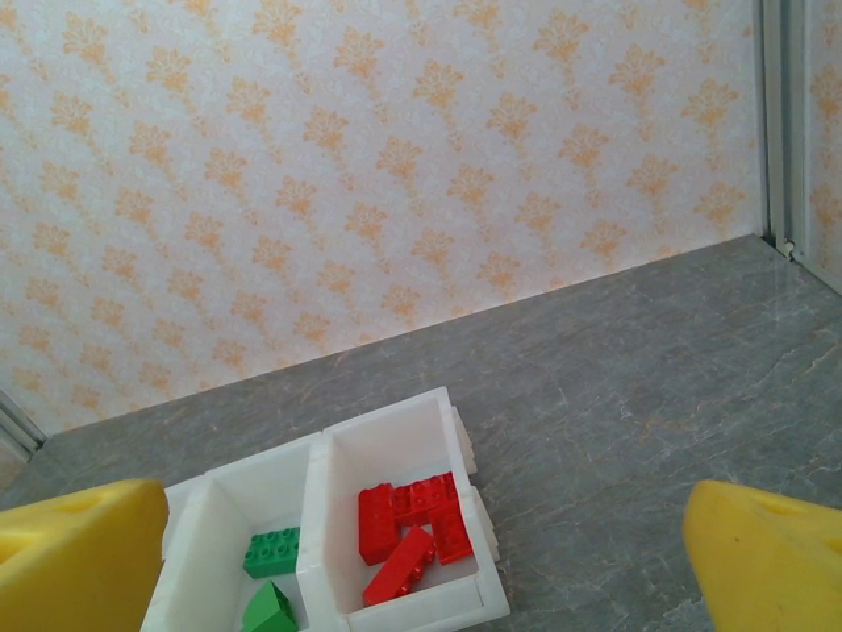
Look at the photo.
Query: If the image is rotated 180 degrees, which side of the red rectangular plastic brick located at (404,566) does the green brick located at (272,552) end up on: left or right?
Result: right
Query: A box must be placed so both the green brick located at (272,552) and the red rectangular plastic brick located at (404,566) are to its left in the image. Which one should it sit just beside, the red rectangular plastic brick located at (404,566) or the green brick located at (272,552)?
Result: the red rectangular plastic brick
